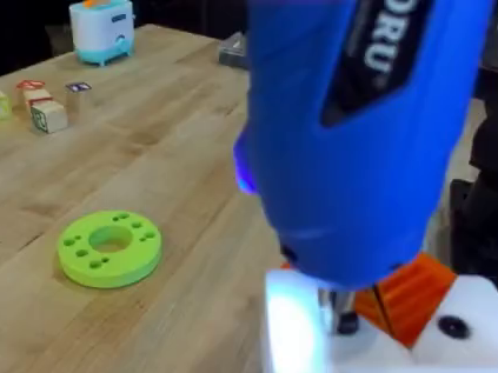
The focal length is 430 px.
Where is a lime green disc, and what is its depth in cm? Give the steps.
Position in the image: (112, 240)
Edge pixels: (58, 249), (160, 249)
Apparent size = 160 - 58 = 102 px
Actual size ≈ 8.6 cm
Distance from the camera = focal length · actual size / apparent size = 430 · 8.6 / 102 = 36.3 cm
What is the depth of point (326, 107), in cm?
6.9
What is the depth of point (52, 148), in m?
0.53
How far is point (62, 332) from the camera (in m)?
0.33
